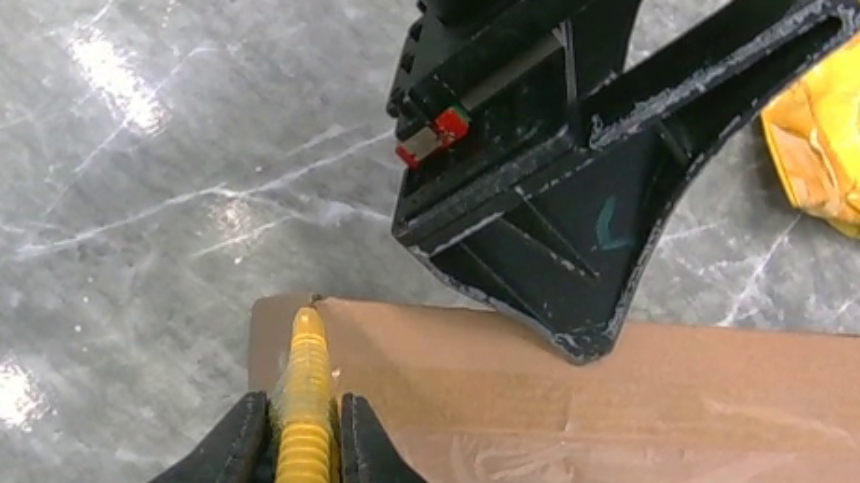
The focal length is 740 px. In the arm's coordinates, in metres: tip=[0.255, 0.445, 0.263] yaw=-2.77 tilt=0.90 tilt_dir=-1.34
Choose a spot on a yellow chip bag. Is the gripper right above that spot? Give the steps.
Yellow chip bag: pixel (840, 125)
Spot straight below the gripper: (303, 413)
Error right in the image ~ 0.353 m
Error up in the image ~ 0.141 m
Image right, in the arm's axes = (cos(yaw), sin(yaw)) = (cos(-2.77), sin(-2.77)) = (-0.932, -0.363)
Image up, in the arm's axes = (-sin(yaw), cos(yaw)) = (0.363, -0.932)
Move = error right * image right + error up * image up = 0.353 * (-0.932, -0.363) + 0.141 * (0.363, -0.932) = (-0.278, -0.260) m
Target = tip + move = (0.255, 0.445) + (-0.278, -0.260) = (-0.023, 0.185) m
Distance to move = sqrt((-0.278)**2 + (-0.260)**2) = 0.381 m
Lined up (within 0.02 m)? 0.381 >= 0.02, so no
